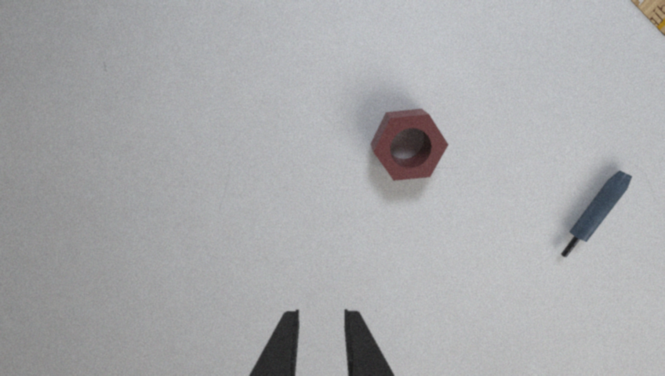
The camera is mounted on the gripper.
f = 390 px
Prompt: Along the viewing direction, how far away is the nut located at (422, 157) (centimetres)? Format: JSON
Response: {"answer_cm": 20.1}

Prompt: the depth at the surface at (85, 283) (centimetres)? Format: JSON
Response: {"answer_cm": 23.9}

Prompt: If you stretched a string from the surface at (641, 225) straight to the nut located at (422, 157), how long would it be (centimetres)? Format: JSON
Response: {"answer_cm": 14.1}

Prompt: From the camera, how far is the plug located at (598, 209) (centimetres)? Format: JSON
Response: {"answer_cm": 21.3}

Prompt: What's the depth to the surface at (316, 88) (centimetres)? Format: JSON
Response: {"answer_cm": 19.8}

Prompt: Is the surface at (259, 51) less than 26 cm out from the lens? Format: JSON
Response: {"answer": true}

